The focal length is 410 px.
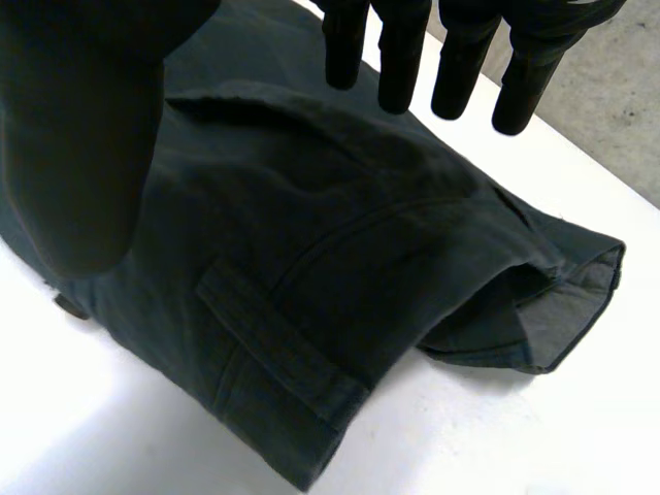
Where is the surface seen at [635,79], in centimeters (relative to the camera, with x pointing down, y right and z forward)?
(-23.6, 44.5, 57.9)

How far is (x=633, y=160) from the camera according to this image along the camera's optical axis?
618 mm

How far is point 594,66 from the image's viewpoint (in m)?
0.603

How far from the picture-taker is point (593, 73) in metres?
0.608

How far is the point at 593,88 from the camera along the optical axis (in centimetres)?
61.5

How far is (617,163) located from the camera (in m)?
0.634

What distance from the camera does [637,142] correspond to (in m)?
0.607

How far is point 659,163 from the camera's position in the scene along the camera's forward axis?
1.971ft

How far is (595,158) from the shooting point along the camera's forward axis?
64.8 cm

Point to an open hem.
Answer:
(562,310)
